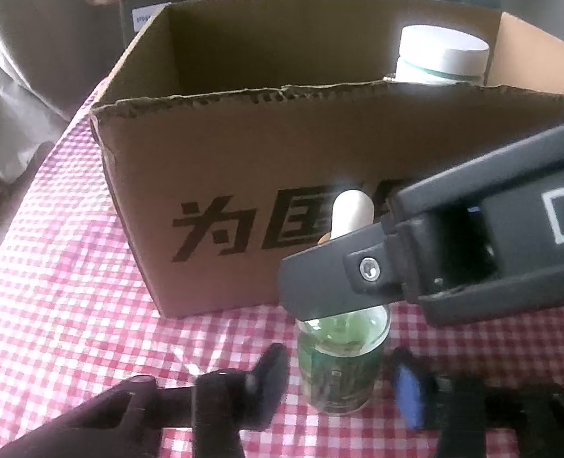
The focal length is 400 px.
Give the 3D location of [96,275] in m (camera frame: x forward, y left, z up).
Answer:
(0.214, 0.108, -0.025)

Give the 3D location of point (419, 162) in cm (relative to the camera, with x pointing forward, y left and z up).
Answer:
(14.8, -5.2, 2.7)

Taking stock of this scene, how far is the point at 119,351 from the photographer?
17.8 cm

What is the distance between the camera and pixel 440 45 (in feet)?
0.62

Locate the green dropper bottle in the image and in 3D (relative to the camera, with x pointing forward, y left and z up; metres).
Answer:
(343, 362), at (0.119, -0.019, -0.042)

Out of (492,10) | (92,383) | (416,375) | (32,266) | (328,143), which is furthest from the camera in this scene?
(492,10)

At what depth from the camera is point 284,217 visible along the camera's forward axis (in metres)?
0.16

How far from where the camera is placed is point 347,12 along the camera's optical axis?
0.29 meters

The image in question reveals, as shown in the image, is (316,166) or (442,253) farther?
(316,166)

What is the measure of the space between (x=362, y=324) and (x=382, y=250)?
4.8 cm

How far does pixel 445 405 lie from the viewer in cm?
8.2

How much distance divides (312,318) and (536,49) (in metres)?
0.31

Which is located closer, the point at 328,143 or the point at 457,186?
the point at 457,186

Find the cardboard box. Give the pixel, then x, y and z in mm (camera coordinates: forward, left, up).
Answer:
(252, 132), at (128, 10, 31)

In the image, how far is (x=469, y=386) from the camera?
8.6 centimetres

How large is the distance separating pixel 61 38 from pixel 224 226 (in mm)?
1263

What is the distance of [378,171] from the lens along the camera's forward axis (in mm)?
148

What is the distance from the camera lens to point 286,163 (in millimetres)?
139

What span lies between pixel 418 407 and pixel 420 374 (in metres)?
0.01
